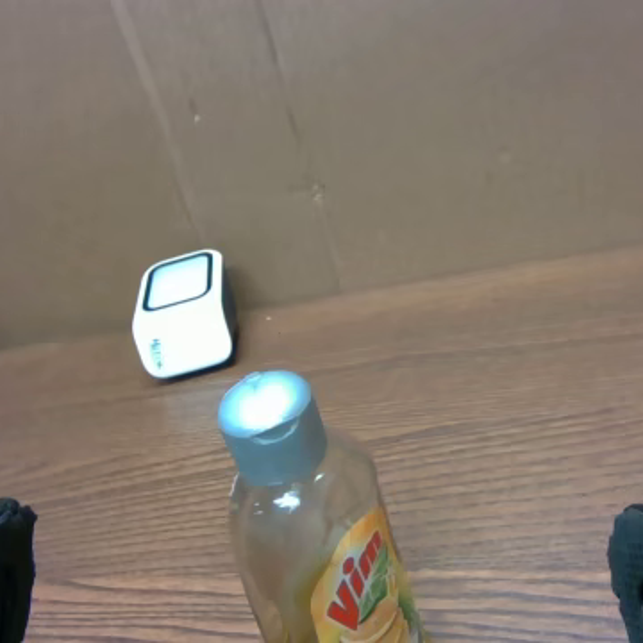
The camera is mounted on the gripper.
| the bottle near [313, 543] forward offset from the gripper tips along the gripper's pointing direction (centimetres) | 6.7 |
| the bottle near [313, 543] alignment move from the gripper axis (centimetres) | left 0.7 and down 7.2 |
